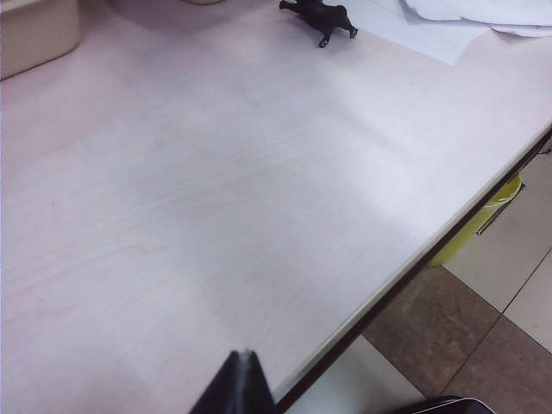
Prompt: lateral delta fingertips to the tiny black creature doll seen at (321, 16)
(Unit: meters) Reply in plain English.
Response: Measured sideways from the fingers, the position of the tiny black creature doll seen at (321, 16) is 0.035 meters right.

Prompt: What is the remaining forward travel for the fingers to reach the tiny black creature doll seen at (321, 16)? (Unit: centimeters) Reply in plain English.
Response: The tiny black creature doll seen at (321, 16) lies ahead of the gripper tips, along the gripper axis, by 26.5 centimeters.

